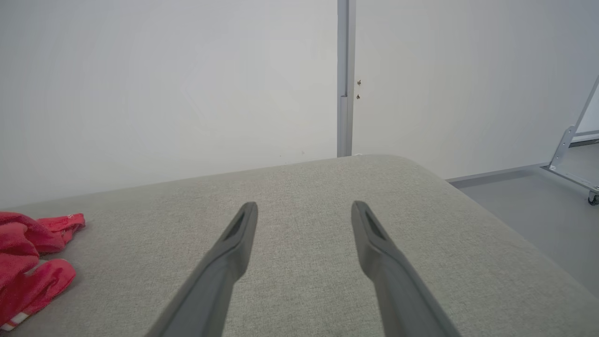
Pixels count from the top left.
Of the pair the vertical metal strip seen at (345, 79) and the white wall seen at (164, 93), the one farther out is the vertical metal strip.
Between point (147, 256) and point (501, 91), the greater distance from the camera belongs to point (501, 91).
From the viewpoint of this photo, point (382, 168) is 18 inches away.
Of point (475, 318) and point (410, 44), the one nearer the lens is point (475, 318).
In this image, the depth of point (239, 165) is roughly 25 inches.
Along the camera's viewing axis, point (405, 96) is 29 inches out.
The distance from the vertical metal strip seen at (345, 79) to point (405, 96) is 8 inches.
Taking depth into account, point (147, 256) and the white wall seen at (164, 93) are 16 inches apart.
